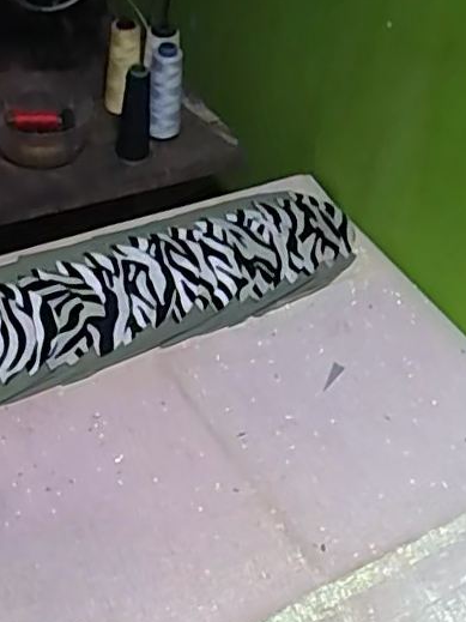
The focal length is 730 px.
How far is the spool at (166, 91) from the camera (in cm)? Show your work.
Edge pixels: (166, 40), (166, 141)
Actual size ≈ 12.1 cm
Size in the image = 141 − 40 = 101 px
Depth = focal length × actual size / size in the image = 730 × 12.1 / 101 = 87.5 cm
